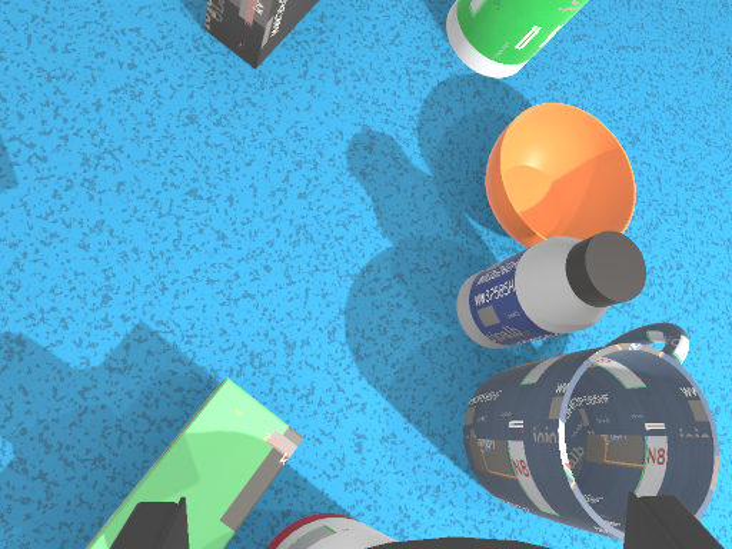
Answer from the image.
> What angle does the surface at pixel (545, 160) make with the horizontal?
42°
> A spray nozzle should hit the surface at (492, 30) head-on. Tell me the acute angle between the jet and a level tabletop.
0°
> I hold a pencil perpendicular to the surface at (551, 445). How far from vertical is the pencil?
90°
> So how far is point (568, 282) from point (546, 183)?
130 mm
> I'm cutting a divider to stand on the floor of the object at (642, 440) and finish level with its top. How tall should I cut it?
81 mm
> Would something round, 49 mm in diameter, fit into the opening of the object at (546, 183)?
yep
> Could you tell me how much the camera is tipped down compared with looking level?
68°
